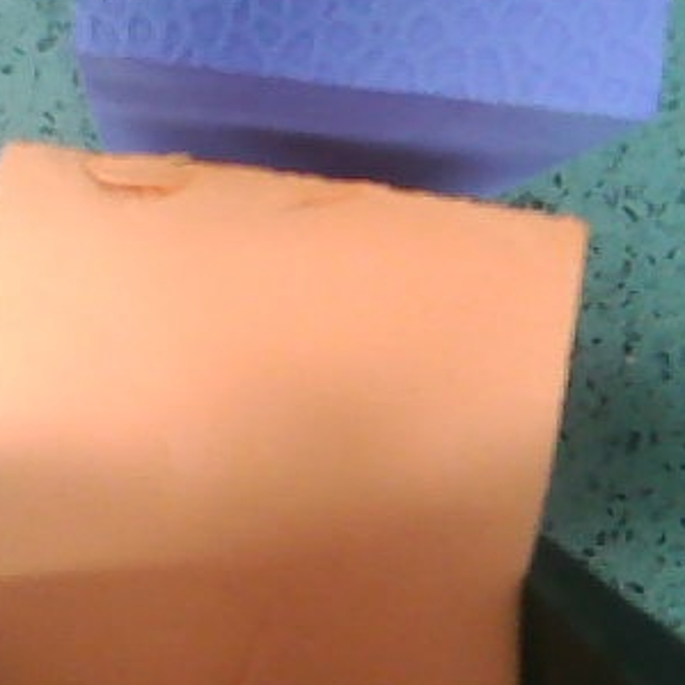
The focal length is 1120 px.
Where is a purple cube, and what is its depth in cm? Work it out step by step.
Location: (418, 21)
Edges: (76, 25), (665, 25)
Size in pixels = 665 − 76 = 589 px
Actual size ≈ 6.0 cm
Distance from the camera = focal length × actual size ÷ size in pixels = 1120 × 6.0 ÷ 589 = 11.4 cm
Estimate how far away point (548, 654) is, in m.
0.096
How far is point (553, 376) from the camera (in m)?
0.104
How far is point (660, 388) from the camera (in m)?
0.176
